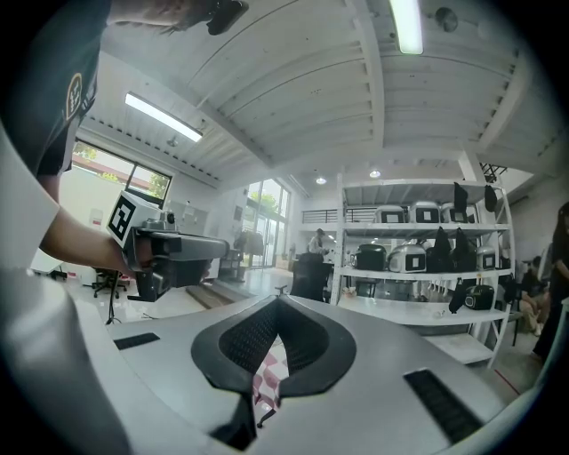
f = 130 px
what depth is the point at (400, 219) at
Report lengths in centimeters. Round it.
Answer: around 107 cm
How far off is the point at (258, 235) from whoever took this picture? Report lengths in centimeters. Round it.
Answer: around 479 cm
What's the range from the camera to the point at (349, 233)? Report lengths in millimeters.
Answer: around 1460 mm
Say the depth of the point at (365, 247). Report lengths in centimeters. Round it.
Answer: around 119 cm
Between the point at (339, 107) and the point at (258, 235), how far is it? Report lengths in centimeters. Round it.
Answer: around 425 cm
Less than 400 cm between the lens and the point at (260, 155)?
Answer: yep
